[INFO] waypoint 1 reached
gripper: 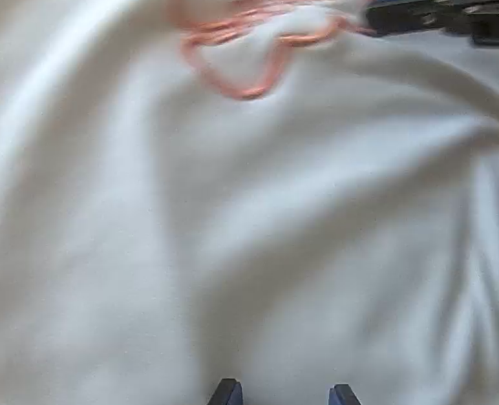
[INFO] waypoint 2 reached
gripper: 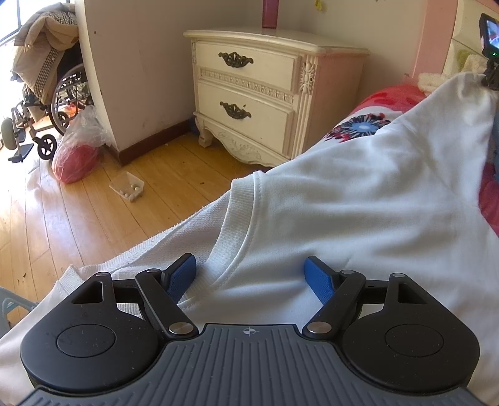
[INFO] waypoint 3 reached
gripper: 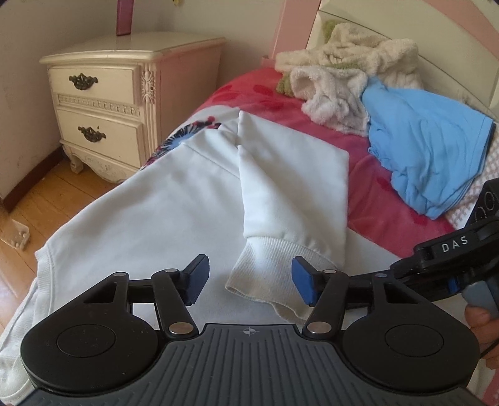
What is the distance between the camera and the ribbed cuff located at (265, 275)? 0.171 meters
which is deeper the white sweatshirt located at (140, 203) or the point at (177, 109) the point at (177, 109)
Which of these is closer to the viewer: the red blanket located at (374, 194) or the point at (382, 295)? the point at (382, 295)
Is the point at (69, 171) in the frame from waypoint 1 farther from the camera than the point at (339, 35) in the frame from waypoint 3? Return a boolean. false
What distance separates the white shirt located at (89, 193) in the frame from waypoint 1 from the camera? 0.169 meters
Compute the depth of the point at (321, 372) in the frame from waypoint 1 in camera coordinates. 0.181 meters
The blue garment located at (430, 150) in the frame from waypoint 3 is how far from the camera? 0.279 meters
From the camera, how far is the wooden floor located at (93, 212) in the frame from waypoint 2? 0.799 meters
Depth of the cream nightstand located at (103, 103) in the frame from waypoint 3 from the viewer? 0.512 meters
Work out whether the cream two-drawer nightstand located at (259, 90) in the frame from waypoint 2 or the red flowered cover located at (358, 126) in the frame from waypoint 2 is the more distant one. the cream two-drawer nightstand
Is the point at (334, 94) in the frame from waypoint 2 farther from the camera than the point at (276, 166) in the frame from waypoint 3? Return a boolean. true
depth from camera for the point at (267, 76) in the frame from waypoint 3 0.495 meters
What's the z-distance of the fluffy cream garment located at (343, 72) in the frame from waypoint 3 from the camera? 0.380 meters
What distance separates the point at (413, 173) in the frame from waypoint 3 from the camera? 0.289 meters
